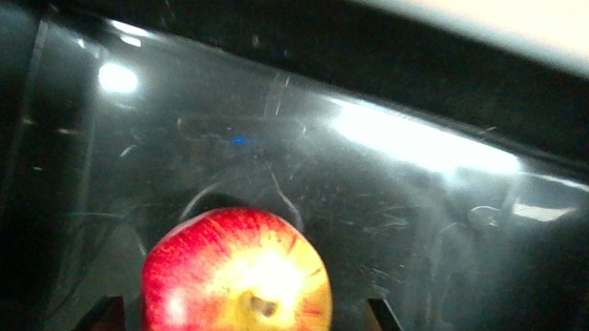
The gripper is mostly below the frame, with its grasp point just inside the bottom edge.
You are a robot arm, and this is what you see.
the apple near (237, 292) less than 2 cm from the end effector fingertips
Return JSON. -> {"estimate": false}
